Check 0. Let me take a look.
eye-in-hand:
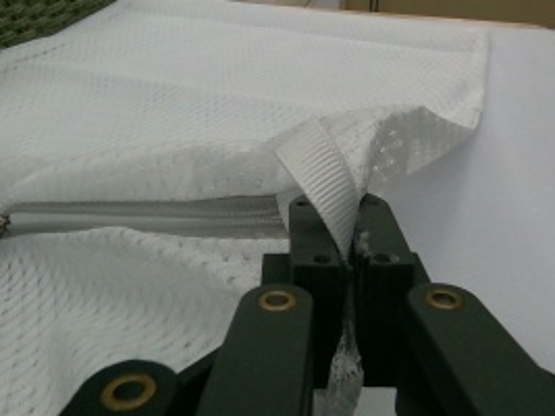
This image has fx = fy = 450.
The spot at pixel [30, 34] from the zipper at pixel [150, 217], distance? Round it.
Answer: 0.30 m.
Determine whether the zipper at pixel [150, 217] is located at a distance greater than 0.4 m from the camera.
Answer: No.
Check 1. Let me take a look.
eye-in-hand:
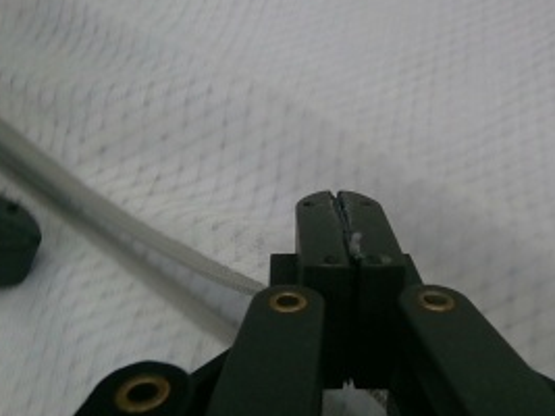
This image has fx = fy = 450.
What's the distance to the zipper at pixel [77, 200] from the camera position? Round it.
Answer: 0.16 m.
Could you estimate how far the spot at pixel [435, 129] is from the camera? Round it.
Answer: 0.15 m.
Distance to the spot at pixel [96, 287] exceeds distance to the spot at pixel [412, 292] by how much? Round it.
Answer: 0.06 m.
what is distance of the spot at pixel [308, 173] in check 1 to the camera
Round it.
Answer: 0.15 m.
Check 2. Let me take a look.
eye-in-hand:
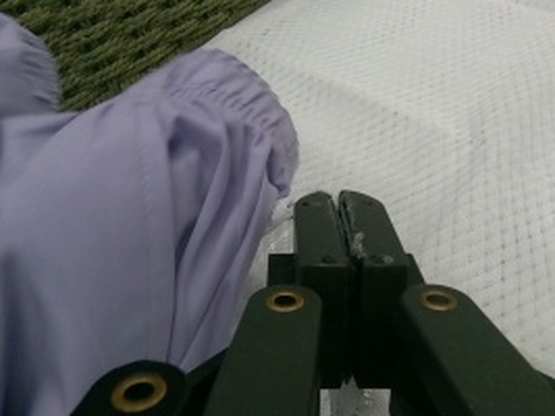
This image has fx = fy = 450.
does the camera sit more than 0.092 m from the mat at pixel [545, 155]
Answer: Yes.
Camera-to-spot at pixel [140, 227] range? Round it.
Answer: 0.10 m.
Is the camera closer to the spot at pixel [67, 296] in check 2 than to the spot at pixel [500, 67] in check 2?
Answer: Yes.
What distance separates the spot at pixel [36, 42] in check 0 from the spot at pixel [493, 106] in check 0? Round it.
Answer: 0.39 m.
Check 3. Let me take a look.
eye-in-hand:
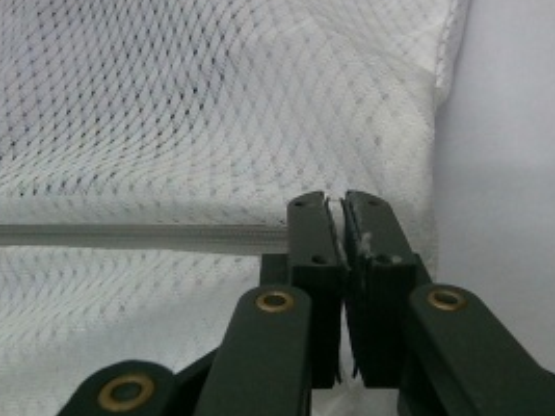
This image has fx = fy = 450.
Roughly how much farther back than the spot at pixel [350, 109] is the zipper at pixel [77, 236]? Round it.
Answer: 0.03 m.
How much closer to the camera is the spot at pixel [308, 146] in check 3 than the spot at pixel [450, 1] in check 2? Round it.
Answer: 0.16 m.
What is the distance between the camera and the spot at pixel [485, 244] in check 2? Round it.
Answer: 0.18 m.
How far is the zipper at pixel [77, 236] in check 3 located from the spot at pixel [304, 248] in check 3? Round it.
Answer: 0.12 m.
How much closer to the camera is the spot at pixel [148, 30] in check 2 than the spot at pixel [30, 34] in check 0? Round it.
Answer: 0.15 m.
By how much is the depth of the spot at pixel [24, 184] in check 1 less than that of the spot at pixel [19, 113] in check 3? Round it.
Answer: 0.04 m.
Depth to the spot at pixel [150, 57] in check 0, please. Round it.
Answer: 0.39 m.
